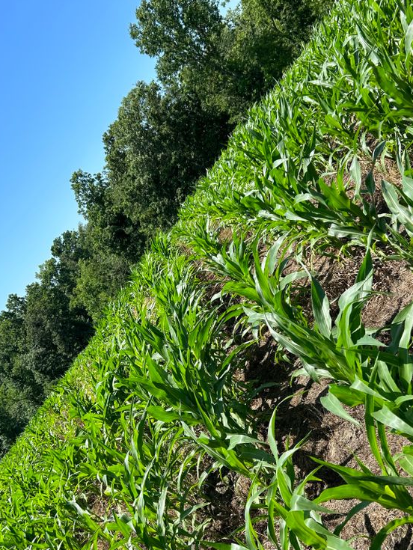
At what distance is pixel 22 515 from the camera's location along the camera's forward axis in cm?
338

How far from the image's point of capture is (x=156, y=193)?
3330 centimetres

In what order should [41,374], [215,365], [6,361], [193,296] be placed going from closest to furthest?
[215,365] → [193,296] → [41,374] → [6,361]

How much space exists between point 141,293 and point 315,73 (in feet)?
10.1

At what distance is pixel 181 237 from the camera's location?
5.58 meters

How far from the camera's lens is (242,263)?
8.29ft

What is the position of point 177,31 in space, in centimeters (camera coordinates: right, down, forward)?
(-199, -1677, 3282)

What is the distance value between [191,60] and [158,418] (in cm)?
3515

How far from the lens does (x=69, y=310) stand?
159 ft

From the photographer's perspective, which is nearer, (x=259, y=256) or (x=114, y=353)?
(x=259, y=256)

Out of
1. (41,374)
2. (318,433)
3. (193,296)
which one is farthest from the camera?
(41,374)

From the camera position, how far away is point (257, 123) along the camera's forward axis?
15.2 feet

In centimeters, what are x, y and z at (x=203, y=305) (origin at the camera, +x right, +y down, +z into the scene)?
(-3, 24, 349)

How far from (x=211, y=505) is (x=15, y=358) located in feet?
167

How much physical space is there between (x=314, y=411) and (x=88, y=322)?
152ft

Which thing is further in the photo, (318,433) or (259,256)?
(259,256)

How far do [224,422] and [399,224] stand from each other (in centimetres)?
133

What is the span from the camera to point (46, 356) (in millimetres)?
43930

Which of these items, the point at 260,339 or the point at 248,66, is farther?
the point at 248,66

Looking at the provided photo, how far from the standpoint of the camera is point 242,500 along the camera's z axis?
2.16m

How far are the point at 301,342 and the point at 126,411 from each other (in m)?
2.05

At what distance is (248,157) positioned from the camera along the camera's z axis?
3.85 meters

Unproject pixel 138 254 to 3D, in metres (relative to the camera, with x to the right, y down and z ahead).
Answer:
(-5.49, -1.61, 36.48)
